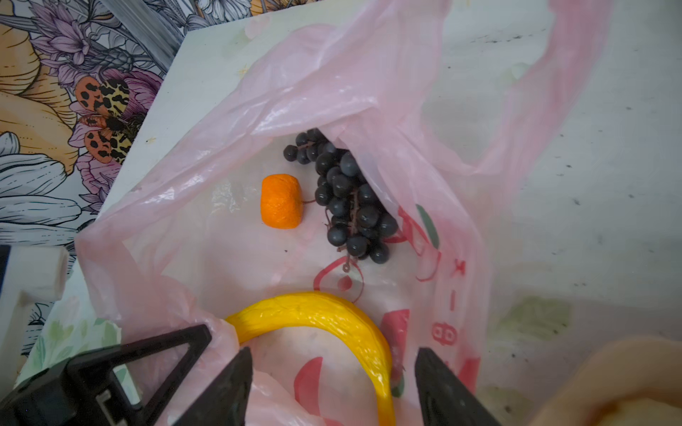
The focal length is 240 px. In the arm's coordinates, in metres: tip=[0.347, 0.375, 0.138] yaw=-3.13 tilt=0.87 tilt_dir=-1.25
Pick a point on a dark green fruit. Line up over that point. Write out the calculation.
Dark green fruit: at (337, 234)
Going straight down, the gripper lands at: (376, 340)
Gap right in the image ≈ -0.028 m
Gap up in the image ≈ 0.081 m
Image right, in the arm's axes = (cos(yaw), sin(yaw)) = (cos(-3.13), sin(-3.13)) = (-1.000, -0.012)
Image up, in the arm's axes = (-sin(yaw), cos(yaw)) = (0.012, -1.000)
Move = gap right × image right + gap up × image up = -0.028 × (-1.000, -0.012) + 0.081 × (0.012, -1.000) = (0.029, -0.081) m
Goal = tip + move = (0.347, 0.375) + (0.029, -0.081) = (0.376, 0.294) m
Distance to move = √(0.029² + (-0.081)²) = 0.086 m
Lined up to begin with (within 0.02 m)? 0.086 ≥ 0.02, so no
